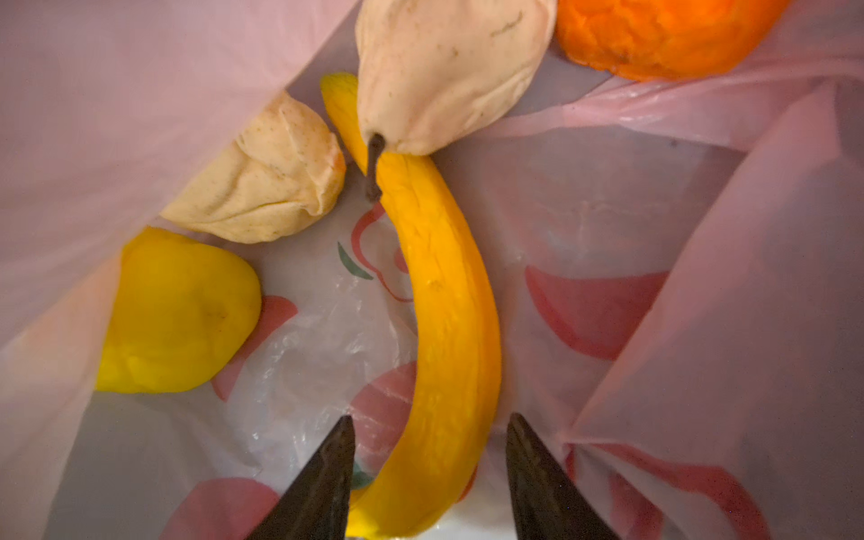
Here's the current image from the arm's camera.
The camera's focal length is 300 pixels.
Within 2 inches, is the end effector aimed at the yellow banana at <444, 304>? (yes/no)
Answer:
yes
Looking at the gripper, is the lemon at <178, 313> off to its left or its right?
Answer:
Pretty sure it's left.
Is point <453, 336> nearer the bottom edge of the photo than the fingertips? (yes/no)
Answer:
No.
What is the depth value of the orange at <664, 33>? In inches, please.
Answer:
Approximately 3.4 inches.
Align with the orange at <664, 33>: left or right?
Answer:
Hmm, right.
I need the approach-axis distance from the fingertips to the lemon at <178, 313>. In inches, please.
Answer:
1.5 inches or so.
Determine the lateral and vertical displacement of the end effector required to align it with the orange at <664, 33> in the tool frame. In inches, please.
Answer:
Move 2.7 inches right and 4.1 inches up.
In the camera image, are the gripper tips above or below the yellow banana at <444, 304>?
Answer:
In the camera image, the gripper tips are below the yellow banana at <444, 304>.
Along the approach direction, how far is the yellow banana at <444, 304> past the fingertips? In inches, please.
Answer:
0.9 inches ahead.
